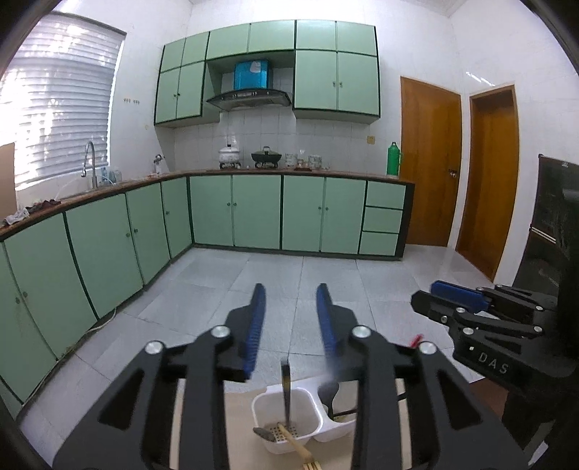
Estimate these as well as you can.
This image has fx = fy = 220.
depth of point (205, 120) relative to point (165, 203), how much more 0.5 m
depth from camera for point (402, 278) 1.7 m
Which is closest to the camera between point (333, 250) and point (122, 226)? Point (122, 226)
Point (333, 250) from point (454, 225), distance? 1.8 m
